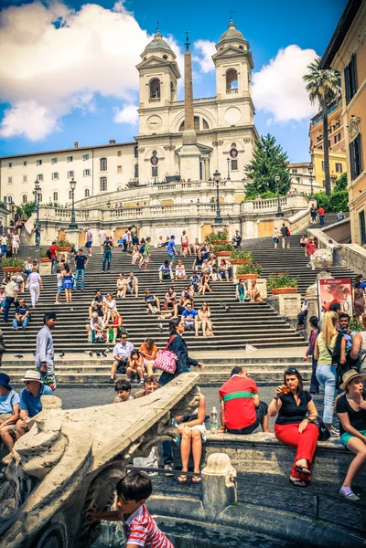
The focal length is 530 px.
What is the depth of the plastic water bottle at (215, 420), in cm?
698.8
